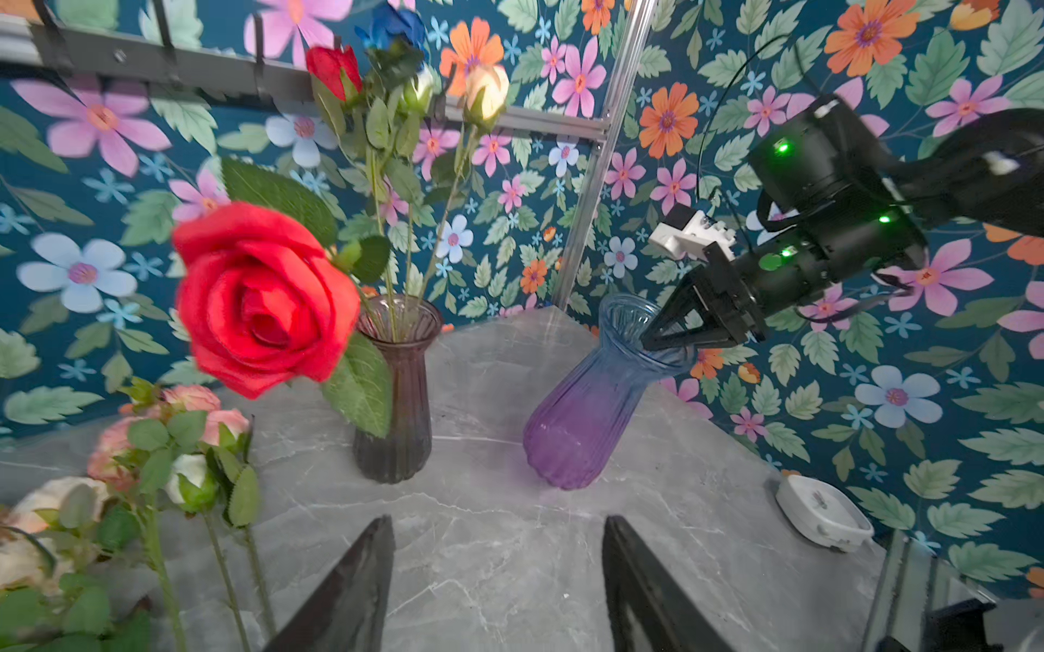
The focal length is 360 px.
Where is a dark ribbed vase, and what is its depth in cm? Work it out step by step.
Position in the image: (389, 458)
Edges: (386, 483), (403, 295)
Apparent size = sqrt((403 - 386)^2 + (483 - 295)^2) = 189 px
True size ≈ 22.8 cm
Distance = focal length * true size / apparent size = 360 * 22.8 / 189 = 43.4 cm
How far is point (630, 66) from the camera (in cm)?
73.3
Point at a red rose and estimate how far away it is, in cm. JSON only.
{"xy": [266, 302], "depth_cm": 12.4}
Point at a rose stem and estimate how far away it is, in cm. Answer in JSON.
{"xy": [234, 603], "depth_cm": 34.4}
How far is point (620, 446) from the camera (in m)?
0.613
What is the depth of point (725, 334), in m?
0.330
